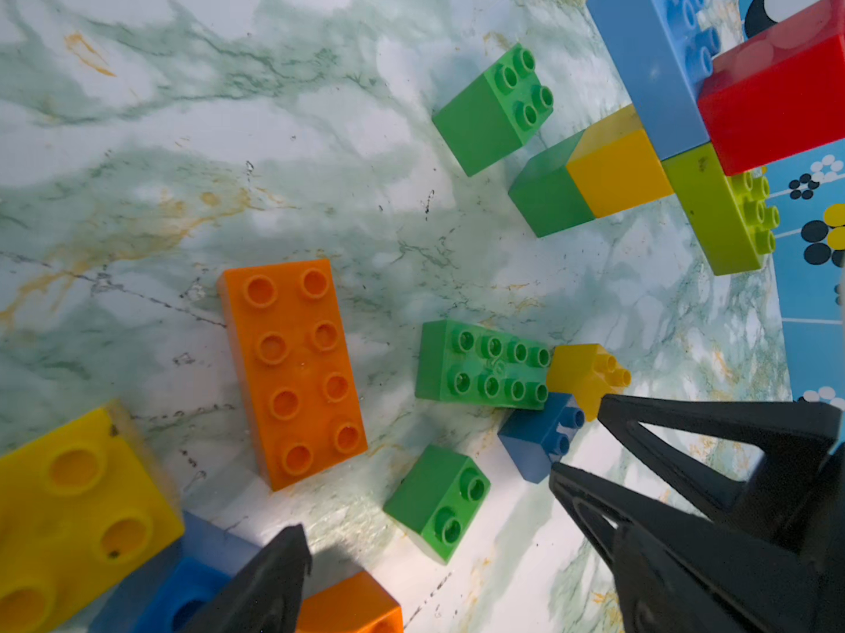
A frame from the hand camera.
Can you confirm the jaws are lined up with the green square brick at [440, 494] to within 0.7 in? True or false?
false
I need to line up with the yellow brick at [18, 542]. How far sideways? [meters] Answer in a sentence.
Seen from the wrist camera, the yellow brick at [18, 542] is offset from the fingertips by 0.080 m to the left.
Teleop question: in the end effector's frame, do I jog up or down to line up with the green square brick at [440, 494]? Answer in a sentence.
To aim directly at the green square brick at [440, 494], the end effector must shift, in its own frame, down.
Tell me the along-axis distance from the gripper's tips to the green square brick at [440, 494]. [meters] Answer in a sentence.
Counting only the direction the gripper points, the green square brick at [440, 494] is ahead of the jaw tips by 0.041 m.
